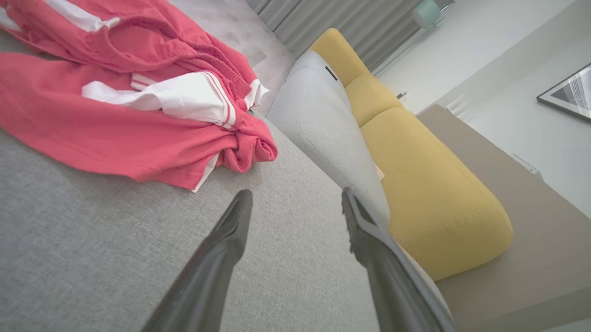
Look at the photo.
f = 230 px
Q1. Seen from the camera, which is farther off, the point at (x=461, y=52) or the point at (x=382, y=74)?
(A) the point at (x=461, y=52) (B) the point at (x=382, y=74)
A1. B

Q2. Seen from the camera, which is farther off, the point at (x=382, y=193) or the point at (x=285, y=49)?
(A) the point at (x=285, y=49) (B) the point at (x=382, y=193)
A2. A

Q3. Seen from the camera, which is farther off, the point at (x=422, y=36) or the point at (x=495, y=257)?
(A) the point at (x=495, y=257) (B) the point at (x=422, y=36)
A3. B

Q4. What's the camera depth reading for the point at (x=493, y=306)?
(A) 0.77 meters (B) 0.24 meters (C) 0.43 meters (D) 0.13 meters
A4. A

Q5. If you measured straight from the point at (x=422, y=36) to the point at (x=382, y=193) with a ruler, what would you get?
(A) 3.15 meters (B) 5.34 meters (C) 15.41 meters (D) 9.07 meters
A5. A

